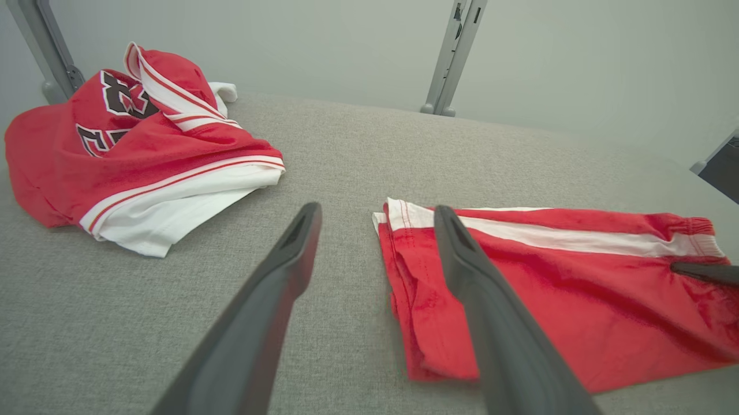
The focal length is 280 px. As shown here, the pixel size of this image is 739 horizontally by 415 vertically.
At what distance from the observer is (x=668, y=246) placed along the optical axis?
0.868 ft

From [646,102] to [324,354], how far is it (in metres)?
1.15

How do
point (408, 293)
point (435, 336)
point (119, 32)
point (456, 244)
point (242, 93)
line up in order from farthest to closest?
point (119, 32), point (242, 93), point (408, 293), point (435, 336), point (456, 244)

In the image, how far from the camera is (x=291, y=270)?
0.08m

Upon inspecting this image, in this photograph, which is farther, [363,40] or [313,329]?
[363,40]

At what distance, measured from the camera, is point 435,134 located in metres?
0.41

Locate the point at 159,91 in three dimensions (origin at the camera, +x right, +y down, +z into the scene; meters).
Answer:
(-0.201, -0.104, 0.263)

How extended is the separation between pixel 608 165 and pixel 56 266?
662 mm

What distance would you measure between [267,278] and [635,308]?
1.004 ft

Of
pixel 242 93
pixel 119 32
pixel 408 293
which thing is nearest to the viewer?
pixel 408 293

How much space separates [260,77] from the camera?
762mm

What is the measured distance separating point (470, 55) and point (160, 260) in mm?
819

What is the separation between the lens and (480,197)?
314 mm

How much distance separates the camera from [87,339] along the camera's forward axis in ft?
0.55

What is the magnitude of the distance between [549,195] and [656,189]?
0.22m

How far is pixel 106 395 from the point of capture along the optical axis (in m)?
0.15

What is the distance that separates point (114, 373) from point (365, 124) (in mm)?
355

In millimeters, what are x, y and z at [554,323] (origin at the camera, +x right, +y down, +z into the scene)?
(145, 98, 216)

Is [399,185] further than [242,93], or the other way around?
[242,93]

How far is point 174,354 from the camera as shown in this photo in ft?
0.56

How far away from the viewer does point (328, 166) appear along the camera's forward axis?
1.030ft

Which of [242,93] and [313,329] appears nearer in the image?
[313,329]

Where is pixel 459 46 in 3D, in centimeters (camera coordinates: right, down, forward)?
(24.0, -40.5, 73.7)
